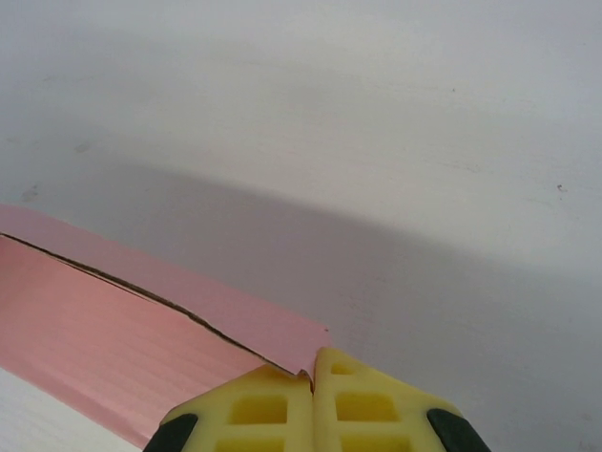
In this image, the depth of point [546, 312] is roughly 18.9 centimeters.
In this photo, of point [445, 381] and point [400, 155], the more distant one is point [400, 155].
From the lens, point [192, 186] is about 25.7 centimeters away.
